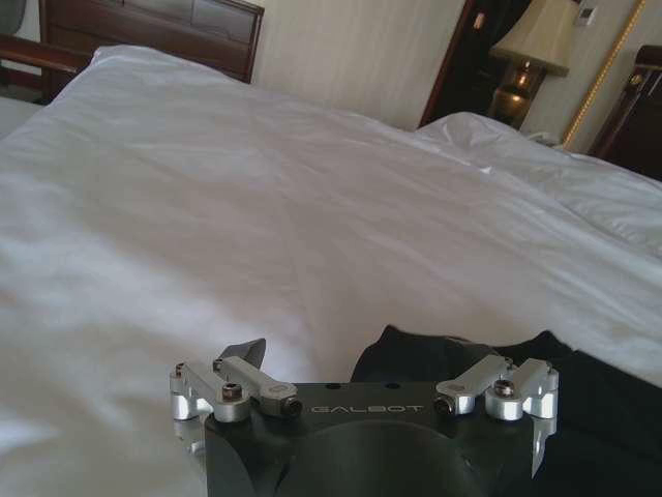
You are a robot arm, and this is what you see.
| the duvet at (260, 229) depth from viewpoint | 381 mm |
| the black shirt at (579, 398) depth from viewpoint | 251 mm |
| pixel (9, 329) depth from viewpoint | 216 mm |
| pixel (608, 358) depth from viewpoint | 395 mm |
